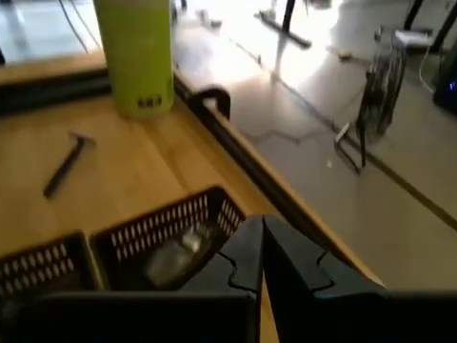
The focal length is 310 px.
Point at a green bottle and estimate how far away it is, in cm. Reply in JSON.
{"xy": [133, 20], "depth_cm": 40.9}
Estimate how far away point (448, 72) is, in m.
2.37
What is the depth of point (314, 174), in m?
1.71
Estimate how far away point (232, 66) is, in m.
2.49
